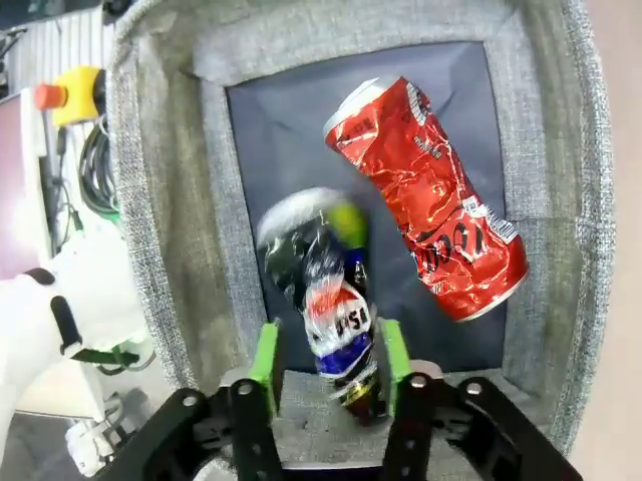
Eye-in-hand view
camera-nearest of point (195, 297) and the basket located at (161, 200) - the basket located at (161, 200)
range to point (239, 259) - 24.2 cm
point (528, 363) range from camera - 19.5 cm
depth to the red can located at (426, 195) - 16.4 cm
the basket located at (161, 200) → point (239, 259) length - 7.3 cm
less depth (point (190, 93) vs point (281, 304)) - point (190, 93)
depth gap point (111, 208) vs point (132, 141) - 26.4 cm
